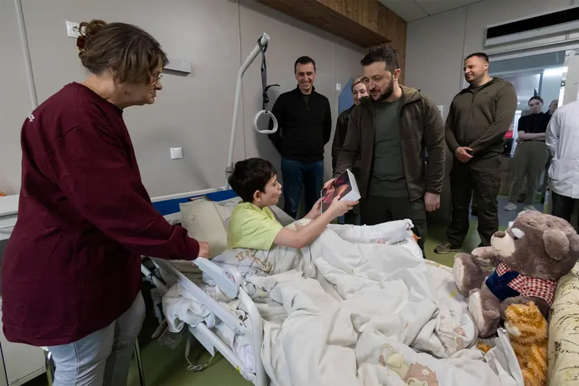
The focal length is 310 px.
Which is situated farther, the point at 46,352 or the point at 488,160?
the point at 488,160

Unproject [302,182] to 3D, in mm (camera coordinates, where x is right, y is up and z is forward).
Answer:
(121, 98, 2803)

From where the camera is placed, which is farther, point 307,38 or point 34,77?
point 307,38

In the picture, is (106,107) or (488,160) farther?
(488,160)

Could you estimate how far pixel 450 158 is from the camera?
3.62 metres

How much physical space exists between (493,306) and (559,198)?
2417 mm

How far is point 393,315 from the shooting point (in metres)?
0.95

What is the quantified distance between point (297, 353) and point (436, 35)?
4.15 meters

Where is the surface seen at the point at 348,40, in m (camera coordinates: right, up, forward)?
(0.69, 1.78, 3.57)

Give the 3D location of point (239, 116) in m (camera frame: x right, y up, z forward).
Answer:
(-0.42, 0.63, 2.52)

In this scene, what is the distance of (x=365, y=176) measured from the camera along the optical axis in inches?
73.7

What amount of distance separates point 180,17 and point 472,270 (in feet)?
7.38

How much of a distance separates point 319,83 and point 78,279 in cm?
291

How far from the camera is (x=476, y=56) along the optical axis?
254 cm

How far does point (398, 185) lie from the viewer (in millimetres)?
1805

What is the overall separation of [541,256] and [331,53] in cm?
292

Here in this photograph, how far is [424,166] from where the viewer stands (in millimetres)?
1823

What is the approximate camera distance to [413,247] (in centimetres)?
144

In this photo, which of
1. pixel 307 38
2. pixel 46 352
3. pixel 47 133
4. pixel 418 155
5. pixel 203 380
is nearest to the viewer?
pixel 47 133

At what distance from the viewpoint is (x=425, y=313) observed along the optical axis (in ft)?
3.16

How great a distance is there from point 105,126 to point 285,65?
7.62ft

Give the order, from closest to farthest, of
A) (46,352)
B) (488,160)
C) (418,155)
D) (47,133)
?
(47,133), (46,352), (418,155), (488,160)

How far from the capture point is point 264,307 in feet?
3.63
